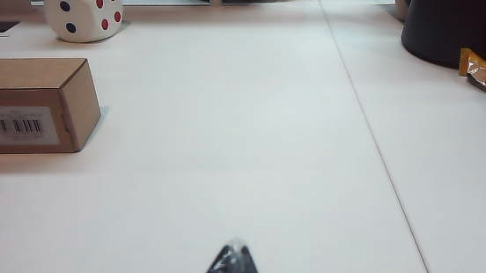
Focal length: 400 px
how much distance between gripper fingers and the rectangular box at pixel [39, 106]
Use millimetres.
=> 317 millimetres.
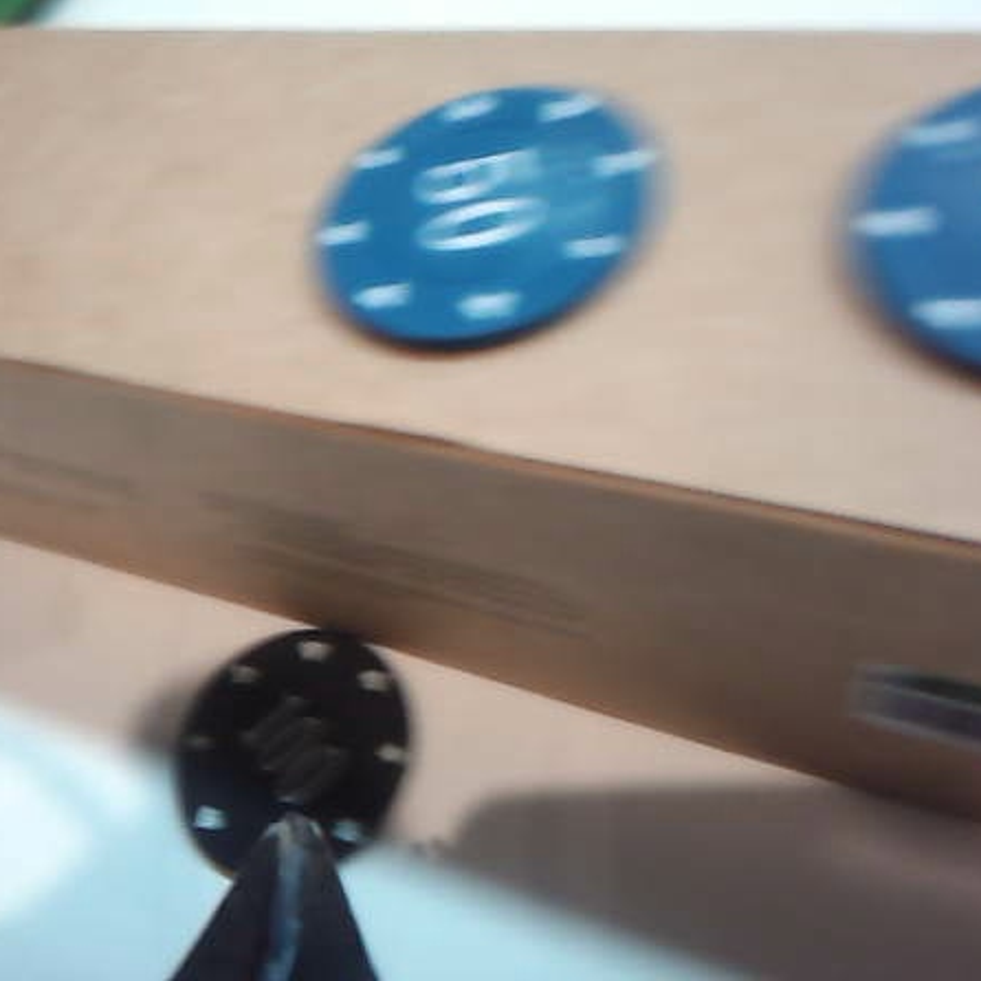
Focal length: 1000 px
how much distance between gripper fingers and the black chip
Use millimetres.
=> 64 millimetres.
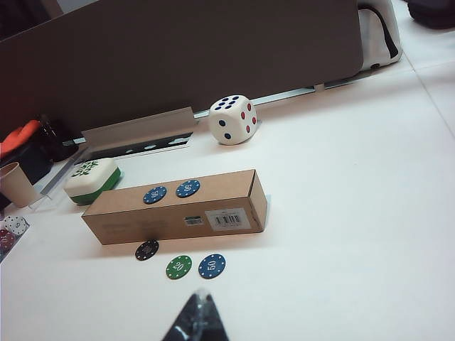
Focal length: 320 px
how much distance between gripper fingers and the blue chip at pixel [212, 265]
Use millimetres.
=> 357 millimetres.
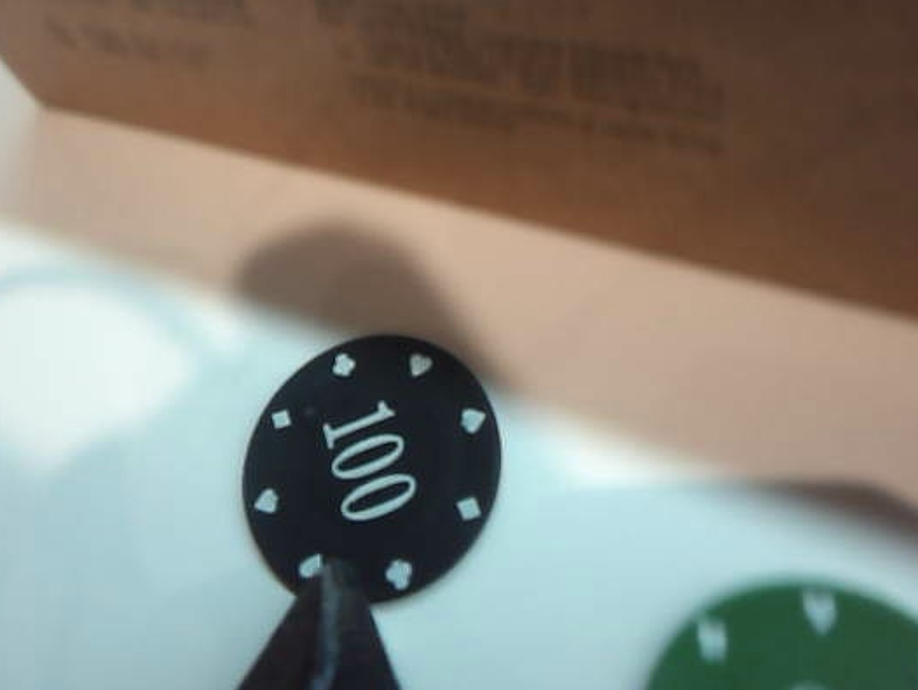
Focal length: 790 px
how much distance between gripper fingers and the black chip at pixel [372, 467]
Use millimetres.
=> 19 millimetres.
